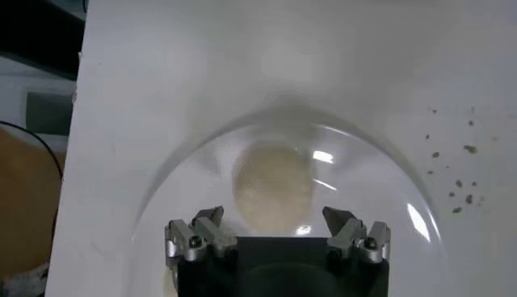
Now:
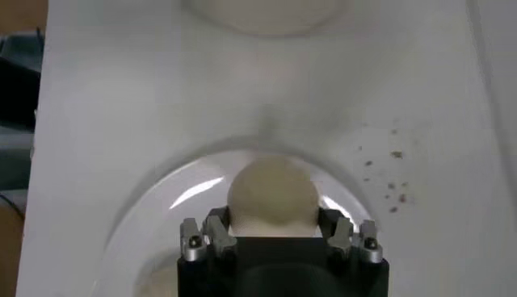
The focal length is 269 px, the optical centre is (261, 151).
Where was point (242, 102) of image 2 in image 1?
[303, 69]
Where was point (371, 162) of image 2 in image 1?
[439, 154]
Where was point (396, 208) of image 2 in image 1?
[460, 208]
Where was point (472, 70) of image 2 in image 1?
out of view
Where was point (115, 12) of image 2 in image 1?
out of view
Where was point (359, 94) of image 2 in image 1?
[437, 74]
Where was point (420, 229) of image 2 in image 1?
[483, 236]
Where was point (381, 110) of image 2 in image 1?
[460, 96]
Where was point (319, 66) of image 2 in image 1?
[395, 37]
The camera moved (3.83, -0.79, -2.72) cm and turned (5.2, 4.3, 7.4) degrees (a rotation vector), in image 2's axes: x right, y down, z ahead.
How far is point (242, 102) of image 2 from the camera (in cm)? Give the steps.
Match in image 1: (303, 69)
Lens distortion: small
Corrected for the turn = (303, 69) rotated by (-5.2, -4.3, -7.4) degrees = (273, 92)
Parallax in x = 273 − 242 = 31 px
Pixels from centre = 273 − 261 = 12 px
Depth = (focal length × move right − pixels from centre × move ahead) / parallax = (269 × 3.83 − 12 × (-2.72)) / 31 = (1030.27 − (-32.64)) / 31 = 1062.91 / 31 = 34.3 cm
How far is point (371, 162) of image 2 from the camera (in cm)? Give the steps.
Match in image 1: (439, 154)
Lens distortion: small
Corrected for the turn = (439, 154) rotated by (-5.2, -4.3, -7.4) degrees = (412, 157)
Parallax in x = 412 − 371 = 41 px
Pixels from centre = 412 − 261 = 151 px
Depth = (focal length × move right − pixels from centre × move ahead) / parallax = (269 × 3.83 − 151 × (-2.72)) / 41 = (1030.27 − (-410.72)) / 41 = 1440.99 / 41 = 35.1 cm
